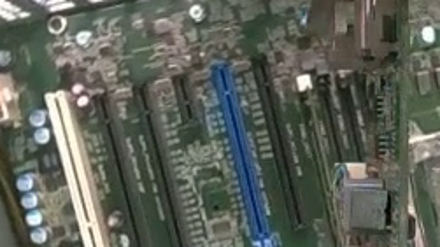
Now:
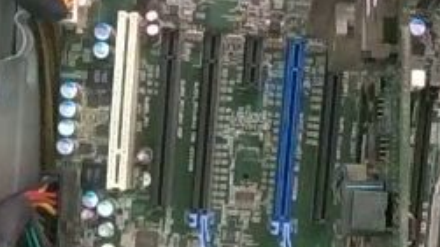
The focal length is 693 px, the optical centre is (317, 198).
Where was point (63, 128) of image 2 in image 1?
[32, 220]
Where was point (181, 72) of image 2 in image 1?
[124, 131]
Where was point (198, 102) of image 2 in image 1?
[149, 153]
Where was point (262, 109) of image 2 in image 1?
[210, 140]
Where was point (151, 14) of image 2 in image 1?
[77, 87]
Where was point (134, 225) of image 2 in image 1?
out of view
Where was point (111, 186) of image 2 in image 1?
out of view
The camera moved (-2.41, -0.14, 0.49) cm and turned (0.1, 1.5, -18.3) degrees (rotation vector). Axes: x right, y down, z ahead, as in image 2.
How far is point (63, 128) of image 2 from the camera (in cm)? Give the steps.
In image 1: (32, 220)
Lens distortion: small
Corrected for the turn = (32, 220) rotated by (-0.1, -1.5, 18.3) degrees = (18, 127)
Shift in x = 18 - 63 = -45 px
Pixels from centre = 18 - 317 = -299 px
Depth = (focal length * move right - pixels from centre * move ahead) / shift = (693 * (-2.41) - (-299) * 0.49) / (-45) = (-1670.13 - (-146.51)) / (-45) = -1523.62 / (-45) = 33.9 cm
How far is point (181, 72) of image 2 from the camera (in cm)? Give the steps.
In image 1: (124, 131)
Lens distortion: small
Corrected for the turn = (124, 131) rotated by (-0.1, -1.5, 18.3) degrees = (136, 71)
Shift in x = 136 - 181 = -45 px
Pixels from centre = 136 - 317 = -181 px
Depth = (focal length * move right - pixels from centre * move ahead) / shift = (693 * (-2.41) - (-181) * 0.49) / (-45) = (-1670.13 - (-88.69)) / (-45) = -1581.44 / (-45) = 35.1 cm
